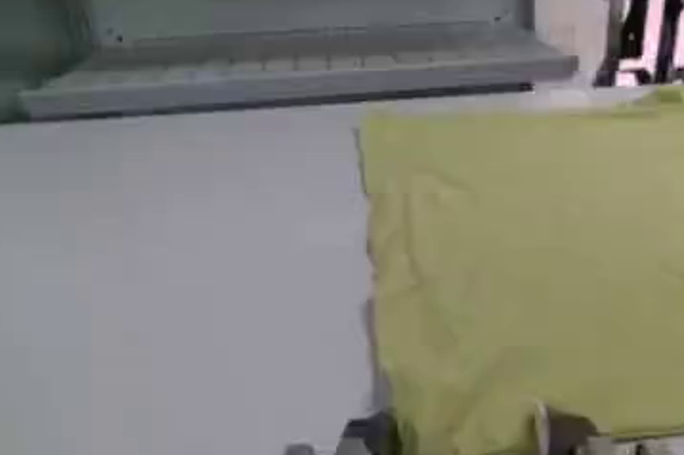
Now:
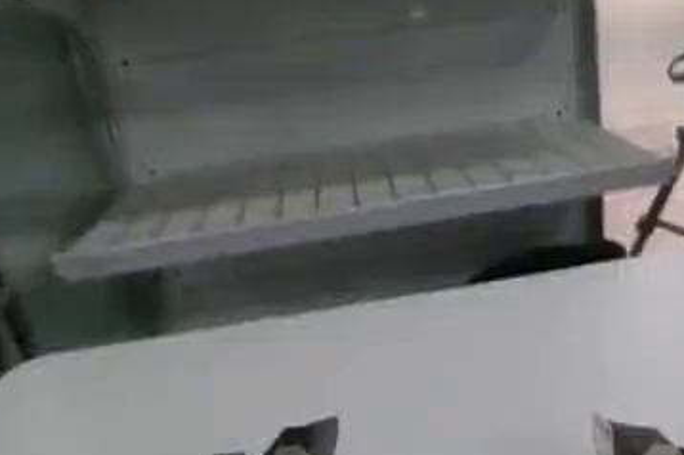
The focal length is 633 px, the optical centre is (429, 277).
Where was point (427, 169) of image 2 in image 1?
[365, 52]
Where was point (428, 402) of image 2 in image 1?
[275, 153]
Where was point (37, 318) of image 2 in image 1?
hidden
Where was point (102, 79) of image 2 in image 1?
out of view
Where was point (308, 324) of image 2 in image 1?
[211, 117]
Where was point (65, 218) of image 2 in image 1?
[37, 65]
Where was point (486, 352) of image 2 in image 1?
[328, 134]
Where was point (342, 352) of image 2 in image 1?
[228, 131]
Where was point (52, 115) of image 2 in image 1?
out of view
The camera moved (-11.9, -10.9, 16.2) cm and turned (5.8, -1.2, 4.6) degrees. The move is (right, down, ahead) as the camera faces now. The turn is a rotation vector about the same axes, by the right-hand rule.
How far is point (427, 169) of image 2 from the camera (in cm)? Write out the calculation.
Match in image 1: (365, 52)
Lens distortion: small
Without the rotation = (365, 52) rotated by (-5.8, 1.2, -4.6) degrees = (365, 127)
Parallax in x = 365 - 427 = -62 px
Pixels from centre = 365 - 429 = -64 px
Depth = (focal length * move right - pixels from centre * move ahead) / parallax = (633 * (-11.9) - (-64) * 16.2) / (-62) = (-7532.7 - (-1036.8)) / (-62) = -6495.9 / (-62) = 104.8 cm
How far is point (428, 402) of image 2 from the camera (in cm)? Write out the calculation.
Match in image 1: (275, 153)
Lens distortion: small
Without the rotation = (275, 153) rotated by (-5.8, 1.2, -4.6) degrees = (284, 231)
Parallax in y = 231 - 402 = -171 px
Pixels from centre = 231 - 277 = -46 px
Depth = (focal length * move down - pixels from centre * move ahead) / parallax = (633 * (-10.9) - (-46) * 16.2) / (-171) = (-6899.7 - (-745.2)) / (-171) = -6154.5 / (-171) = 36.0 cm
